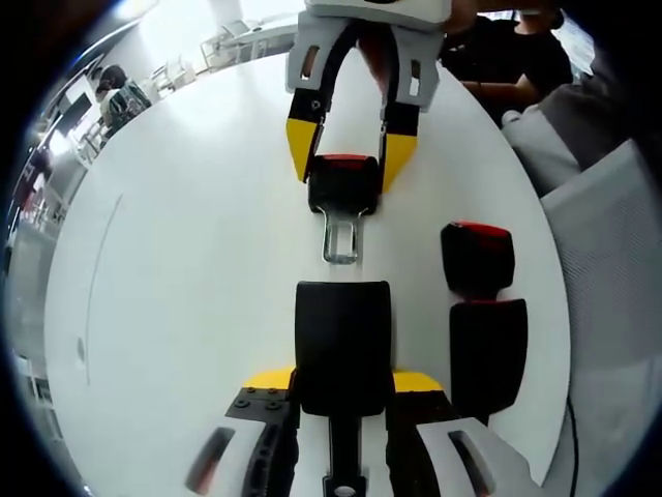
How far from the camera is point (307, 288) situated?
11.0 centimetres

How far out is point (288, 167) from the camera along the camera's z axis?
17.7 cm

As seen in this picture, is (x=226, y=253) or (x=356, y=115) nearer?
(x=226, y=253)

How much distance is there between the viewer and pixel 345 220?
0.145 m

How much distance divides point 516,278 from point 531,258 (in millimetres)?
32

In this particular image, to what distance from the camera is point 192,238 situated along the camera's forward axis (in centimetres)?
15.7

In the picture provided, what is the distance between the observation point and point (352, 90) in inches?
8.88

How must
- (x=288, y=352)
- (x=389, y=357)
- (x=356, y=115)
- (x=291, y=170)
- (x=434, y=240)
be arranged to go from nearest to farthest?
(x=389, y=357) → (x=288, y=352) → (x=434, y=240) → (x=291, y=170) → (x=356, y=115)

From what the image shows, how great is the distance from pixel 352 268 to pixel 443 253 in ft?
0.212

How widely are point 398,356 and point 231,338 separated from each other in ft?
0.368

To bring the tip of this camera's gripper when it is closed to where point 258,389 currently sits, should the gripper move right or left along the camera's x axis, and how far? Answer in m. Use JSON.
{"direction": "left", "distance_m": 0.038}

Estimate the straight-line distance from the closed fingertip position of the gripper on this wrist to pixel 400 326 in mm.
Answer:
42

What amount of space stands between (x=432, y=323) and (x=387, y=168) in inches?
4.16

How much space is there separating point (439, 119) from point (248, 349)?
0.300 metres

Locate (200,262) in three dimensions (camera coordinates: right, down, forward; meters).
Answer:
(-0.114, -0.001, 0.150)

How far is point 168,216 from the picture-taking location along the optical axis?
0.548 ft

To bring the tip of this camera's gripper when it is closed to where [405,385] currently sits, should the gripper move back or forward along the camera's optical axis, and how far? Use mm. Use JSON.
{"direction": "back", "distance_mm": 35}

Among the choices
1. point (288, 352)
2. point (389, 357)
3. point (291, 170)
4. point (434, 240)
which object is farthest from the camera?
point (291, 170)

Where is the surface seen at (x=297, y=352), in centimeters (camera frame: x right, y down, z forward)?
(-2.2, 4.4, 10.3)

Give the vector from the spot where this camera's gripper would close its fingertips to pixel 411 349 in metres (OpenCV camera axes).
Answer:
(0.040, -0.005, 0.012)

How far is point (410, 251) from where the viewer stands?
14.9 centimetres

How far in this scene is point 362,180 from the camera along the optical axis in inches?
5.42

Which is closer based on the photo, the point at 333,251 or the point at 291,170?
the point at 333,251

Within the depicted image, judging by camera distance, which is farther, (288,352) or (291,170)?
(291,170)

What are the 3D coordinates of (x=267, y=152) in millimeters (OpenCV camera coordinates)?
(-73, -108, 185)

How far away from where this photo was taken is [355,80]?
0.239 meters

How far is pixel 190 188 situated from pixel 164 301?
0.377ft
